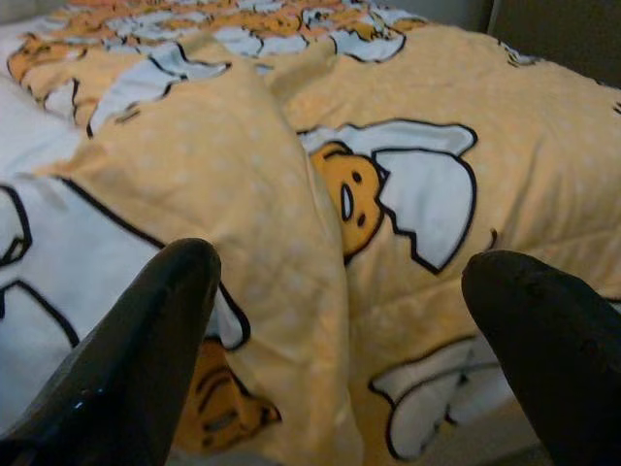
In the comparison between the spot at (425, 148) and the spot at (214, 279), the closer to the camera is the spot at (214, 279).
From the spot at (214, 279) to the spot at (161, 202) it is 18.0 centimeters.
Between the spot at (124, 218) and the spot at (481, 389), the lens is nearest to the spot at (124, 218).
